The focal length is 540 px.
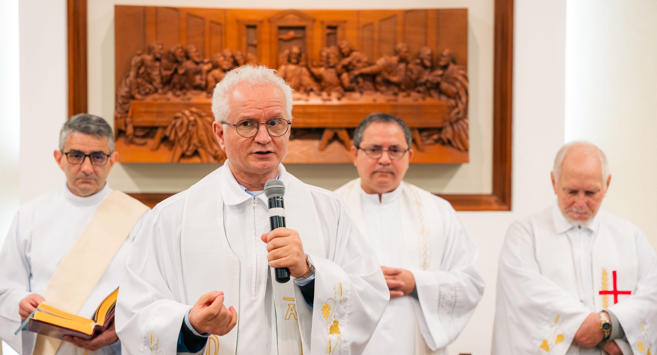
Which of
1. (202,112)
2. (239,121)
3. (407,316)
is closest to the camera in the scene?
(239,121)

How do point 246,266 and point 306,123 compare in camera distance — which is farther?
point 306,123

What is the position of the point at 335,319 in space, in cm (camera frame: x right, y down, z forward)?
(3, 55, 211)

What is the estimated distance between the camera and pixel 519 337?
11.2ft

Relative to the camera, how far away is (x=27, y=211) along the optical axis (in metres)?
3.51

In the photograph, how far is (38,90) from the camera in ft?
16.2

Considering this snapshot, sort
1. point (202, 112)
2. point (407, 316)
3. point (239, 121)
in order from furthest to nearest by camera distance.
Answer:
point (202, 112)
point (407, 316)
point (239, 121)

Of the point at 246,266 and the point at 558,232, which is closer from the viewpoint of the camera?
the point at 246,266

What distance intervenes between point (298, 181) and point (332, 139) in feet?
8.51

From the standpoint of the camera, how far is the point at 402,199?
3756mm

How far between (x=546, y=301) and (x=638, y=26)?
2993 mm

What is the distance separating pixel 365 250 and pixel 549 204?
3.33 m

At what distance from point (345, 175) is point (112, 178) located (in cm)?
218

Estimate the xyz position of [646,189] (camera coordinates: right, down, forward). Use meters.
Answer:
(2.79, 0.10, 4.78)

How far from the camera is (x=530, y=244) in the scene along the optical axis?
3570 mm

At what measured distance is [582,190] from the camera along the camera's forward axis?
11.3ft

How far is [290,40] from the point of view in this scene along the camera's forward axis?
5.06 m

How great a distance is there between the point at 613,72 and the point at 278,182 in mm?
4222

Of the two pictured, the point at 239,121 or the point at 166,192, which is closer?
the point at 239,121

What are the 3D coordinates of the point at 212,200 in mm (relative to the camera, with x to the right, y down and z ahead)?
(-495, 97, 2314)

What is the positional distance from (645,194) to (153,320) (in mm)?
4450

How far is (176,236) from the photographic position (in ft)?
7.32

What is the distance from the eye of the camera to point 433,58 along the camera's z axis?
507 cm
